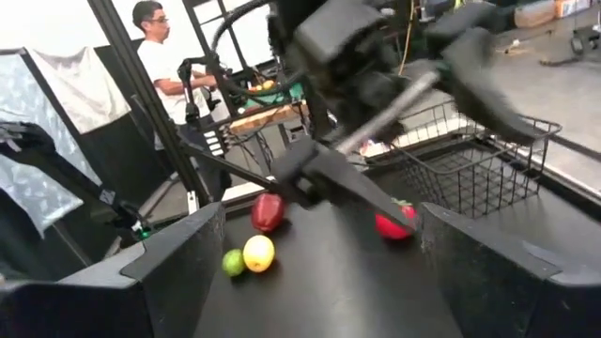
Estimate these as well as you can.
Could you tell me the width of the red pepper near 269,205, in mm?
Just about 70 millimeters.

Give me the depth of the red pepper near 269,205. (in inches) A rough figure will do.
Close to 27 inches.

